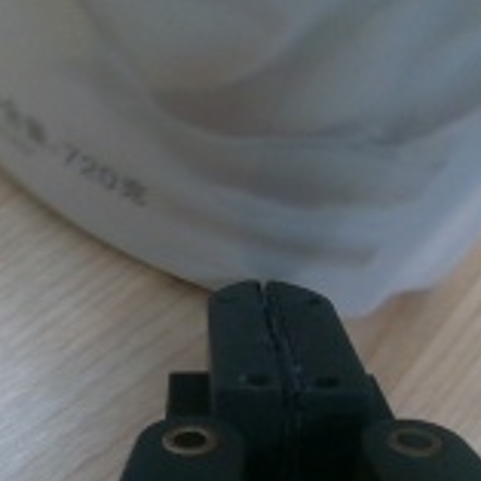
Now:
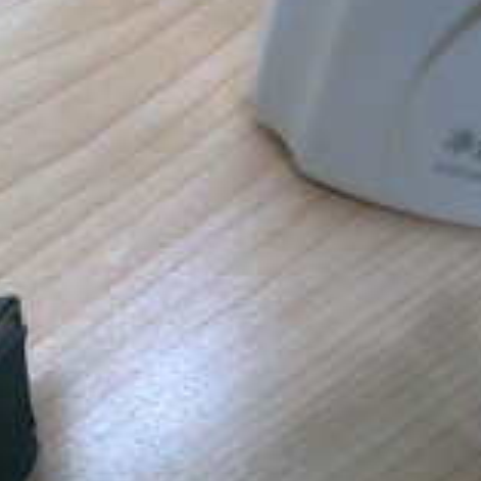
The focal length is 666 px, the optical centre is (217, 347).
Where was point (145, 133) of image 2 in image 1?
out of view
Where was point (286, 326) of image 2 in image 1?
out of view
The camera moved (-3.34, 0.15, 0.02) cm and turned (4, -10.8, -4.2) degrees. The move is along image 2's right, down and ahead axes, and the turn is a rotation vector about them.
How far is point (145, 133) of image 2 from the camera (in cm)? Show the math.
Match in image 1: out of view, so can't triangulate
Depth by eye ≈ 12.9 cm
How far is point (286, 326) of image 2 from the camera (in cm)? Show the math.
Match in image 1: out of view, so can't triangulate
Depth by eye ≈ 11.5 cm
